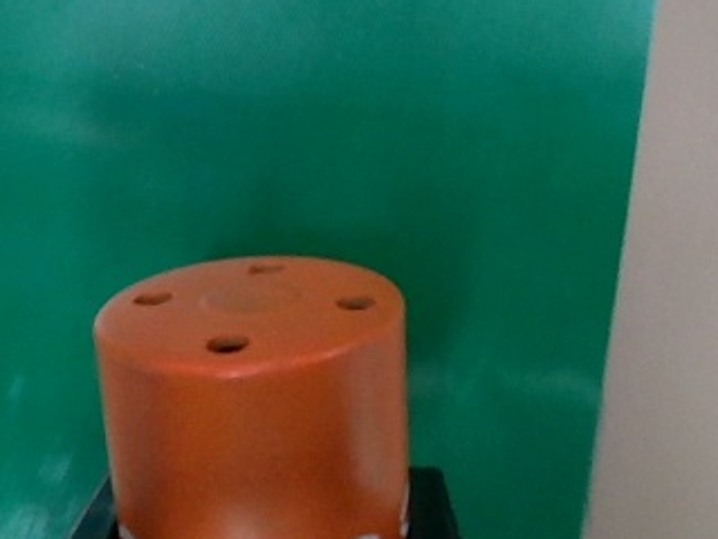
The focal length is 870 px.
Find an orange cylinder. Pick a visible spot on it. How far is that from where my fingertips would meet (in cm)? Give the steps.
Where the fingertips would meet: pixel (275, 514), depth: about 16.4 cm
Orange cylinder: pixel (250, 371), depth: about 10.9 cm
Forward = object depth - fingertip depth = 10.9 - 16.4 = -5.5 cm
Right of the fingertips: about 0.0 cm
Down from the fingertips: about -3.9 cm
Straight-line distance = sqrt(forward^2 + right^2 + down^2) = sqrt((-5.5)^2 + 0.0^2 + (-3.9)^2) = 6.7 cm
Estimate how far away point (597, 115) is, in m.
0.19
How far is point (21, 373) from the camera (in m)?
0.19
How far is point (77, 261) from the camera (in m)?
0.18
